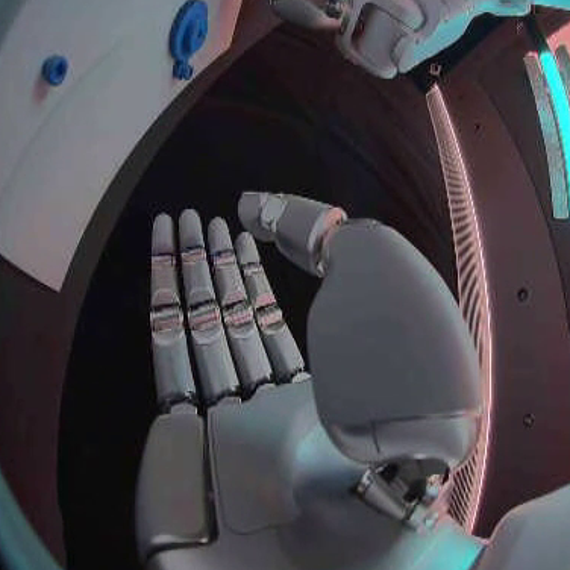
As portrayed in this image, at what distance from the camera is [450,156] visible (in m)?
1.471

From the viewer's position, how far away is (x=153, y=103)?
6.87 inches

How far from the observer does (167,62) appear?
153mm

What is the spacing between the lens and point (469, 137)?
1260 millimetres

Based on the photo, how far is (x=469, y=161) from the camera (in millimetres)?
1283

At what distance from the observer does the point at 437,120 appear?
1.633 m

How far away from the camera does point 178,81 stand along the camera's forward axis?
0.192 metres
